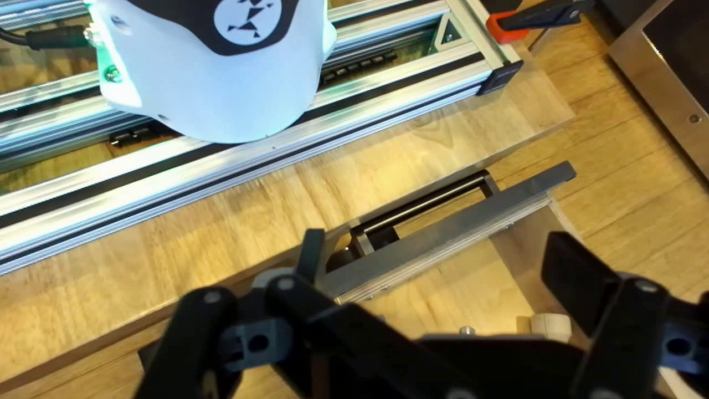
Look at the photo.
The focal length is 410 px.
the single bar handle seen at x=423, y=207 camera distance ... 42.1 centimeters.
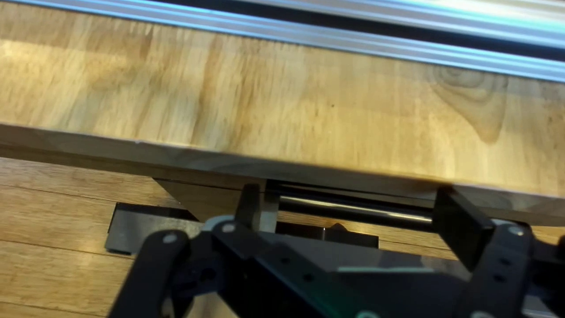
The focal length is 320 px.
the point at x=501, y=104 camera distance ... 16.5 centimeters.
